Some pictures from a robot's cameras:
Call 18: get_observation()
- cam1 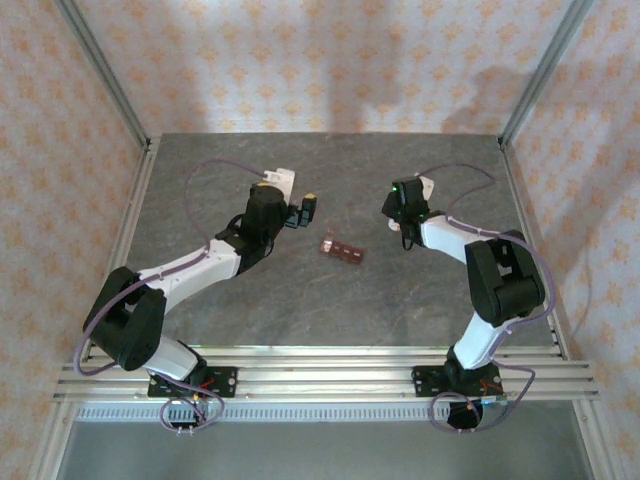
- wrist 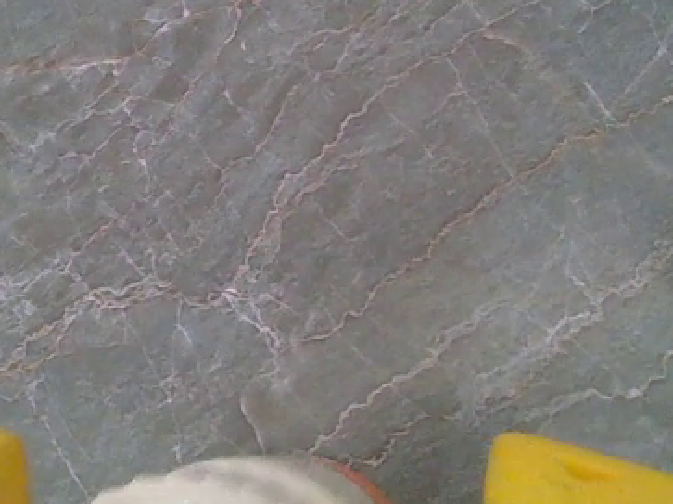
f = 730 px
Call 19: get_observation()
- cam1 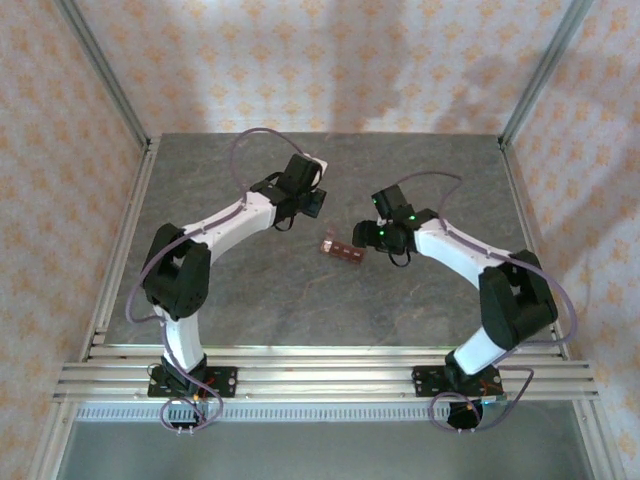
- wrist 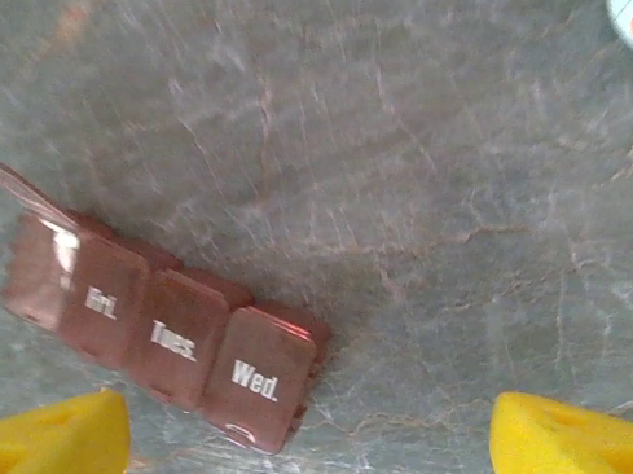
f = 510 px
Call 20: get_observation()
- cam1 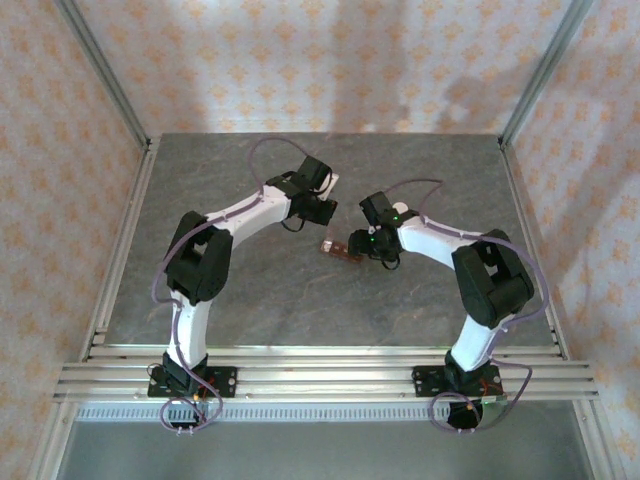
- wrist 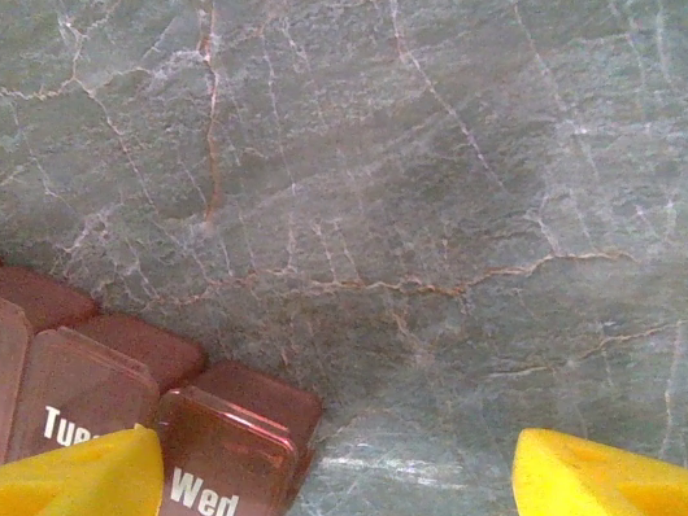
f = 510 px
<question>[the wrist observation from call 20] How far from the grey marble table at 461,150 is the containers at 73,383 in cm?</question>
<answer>8.6 centimetres</answer>
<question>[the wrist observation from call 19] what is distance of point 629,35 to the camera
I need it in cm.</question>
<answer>12.7 centimetres</answer>
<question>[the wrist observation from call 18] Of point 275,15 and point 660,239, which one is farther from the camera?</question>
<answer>point 275,15</answer>
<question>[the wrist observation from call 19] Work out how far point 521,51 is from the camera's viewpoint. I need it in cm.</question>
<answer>14.2 centimetres</answer>
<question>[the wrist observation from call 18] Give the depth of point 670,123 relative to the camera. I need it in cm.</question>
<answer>16.5 centimetres</answer>
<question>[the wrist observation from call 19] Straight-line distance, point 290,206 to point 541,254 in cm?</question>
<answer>7.7 centimetres</answer>
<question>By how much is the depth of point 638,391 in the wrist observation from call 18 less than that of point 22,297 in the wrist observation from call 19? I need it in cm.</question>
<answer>2.4 centimetres</answer>
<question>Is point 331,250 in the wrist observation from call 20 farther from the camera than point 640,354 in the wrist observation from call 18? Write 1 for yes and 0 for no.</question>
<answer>0</answer>
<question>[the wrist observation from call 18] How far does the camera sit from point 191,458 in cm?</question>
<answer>16.0 centimetres</answer>
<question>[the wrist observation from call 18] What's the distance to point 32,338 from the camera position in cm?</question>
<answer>17.2 centimetres</answer>
